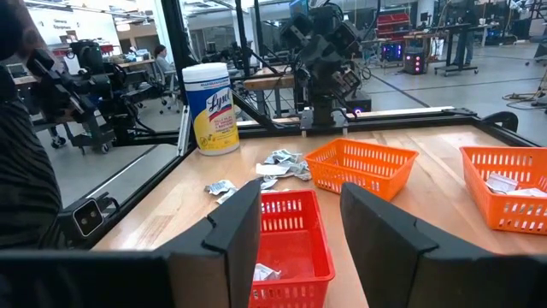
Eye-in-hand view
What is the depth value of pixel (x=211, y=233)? Maybe 6.6cm.
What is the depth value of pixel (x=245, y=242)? Maybe 7.9cm.
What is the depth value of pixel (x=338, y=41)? Maybe 55.6cm.
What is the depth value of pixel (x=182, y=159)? Maybe 75.6cm.
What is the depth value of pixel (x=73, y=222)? Maybe 40.7cm.
